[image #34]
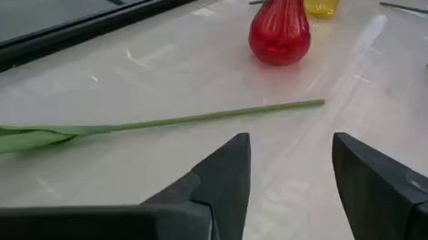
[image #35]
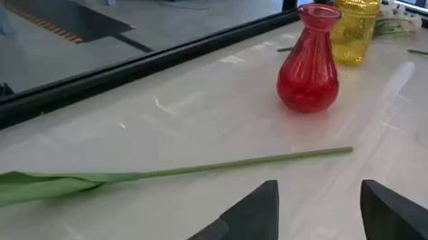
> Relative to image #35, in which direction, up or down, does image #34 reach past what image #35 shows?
down
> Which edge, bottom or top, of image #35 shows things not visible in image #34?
top
